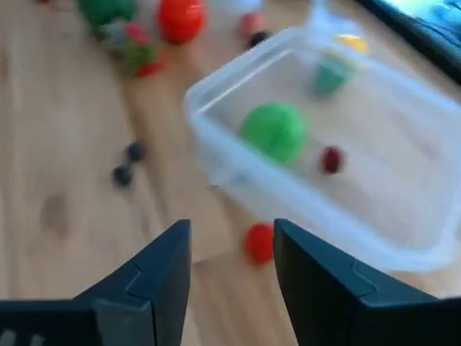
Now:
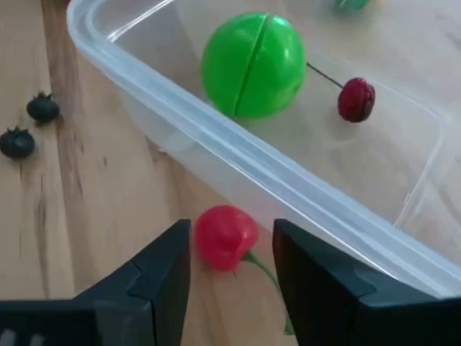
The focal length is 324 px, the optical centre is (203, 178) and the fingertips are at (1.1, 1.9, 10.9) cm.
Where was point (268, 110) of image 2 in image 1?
[284, 159]
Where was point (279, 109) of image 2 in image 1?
[290, 159]
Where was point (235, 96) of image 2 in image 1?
[267, 151]
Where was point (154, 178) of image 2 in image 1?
[213, 202]
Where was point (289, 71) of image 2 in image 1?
[296, 139]
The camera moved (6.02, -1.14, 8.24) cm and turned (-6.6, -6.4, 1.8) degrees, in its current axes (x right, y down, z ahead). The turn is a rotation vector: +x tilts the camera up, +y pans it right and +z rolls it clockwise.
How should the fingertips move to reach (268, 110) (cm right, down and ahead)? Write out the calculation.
Same point in image 1: (284, 159)
Lens distortion: small
Without the rotation = (284, 159) rotated by (6.6, 6.4, -1.8) degrees = (324, 116)
Disparity in x = 324 − 268 = 56 px
Pixels from centre = 324 − 203 = 121 px
Depth = (focal length × move right − pixels from centre × move ahead) / disparity = (324 × 6.02 − 121 × 8.24) / 56 = (1950.48 − 997.04) / 56 = 953.44 / 56 = 17.0 cm
Right of the camera = (x − centre x) × depth / focal length = (268 − 203) × 17.0 / 324 = 3.4 cm
Down from the camera = (y − centre y) × depth / focal length = (110 − 178) × 17.0 / 324 = -3.6 cm
Offset = (right, down, depth) − fingertips = (3.4, -3.6, 17.0) − (1.1, 1.9, 10.9) = (2.3, -5.5, 6.1) cm
Between the fingers? no
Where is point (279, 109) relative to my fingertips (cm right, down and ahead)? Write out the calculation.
Same point in image 1: (290, 159)
Lens distortion: small
Without the rotation = (290, 159) rotated by (6.6, 6.4, -1.8) degrees = (330, 116)
Disparity in x = 330 − 279 = 51 px
Pixels from centre = 330 − 203 = 127 px
Depth = (focal length × move right − pixels from centre × move ahead) / disparity = (324 × 6.02 − 127 × 8.24) / 51 = (1950.48 − 1046.48) / 51 = 904 / 51 = 17.7 cm
Right of the camera = (x − centre x) × depth / focal length = (279 − 203) × 17.7 / 324 = 4.2 cm
Down from the camera = (y − centre y) × depth / focal length = (109 − 178) × 17.7 / 324 = -3.8 cm
Offset = (right, down, depth) − fingertips = (4.2, -3.8, 17.7) − (1.1, 1.9, 10.9) = (3.1, -5.7, 6.8) cm
Between the fingers? no
